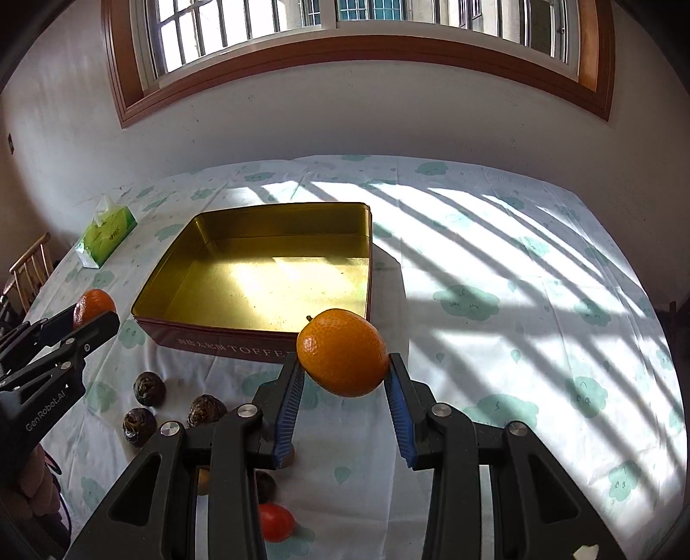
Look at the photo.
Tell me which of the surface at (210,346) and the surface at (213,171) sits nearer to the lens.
The surface at (210,346)

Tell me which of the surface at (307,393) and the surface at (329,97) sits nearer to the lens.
The surface at (307,393)

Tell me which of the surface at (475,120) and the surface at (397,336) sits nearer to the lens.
The surface at (397,336)

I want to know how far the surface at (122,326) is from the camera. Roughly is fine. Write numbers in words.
Twenty-five centimetres

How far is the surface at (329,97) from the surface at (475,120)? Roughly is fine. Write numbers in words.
Thirty-six centimetres

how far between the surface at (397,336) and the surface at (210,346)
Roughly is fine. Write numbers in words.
Seventeen centimetres

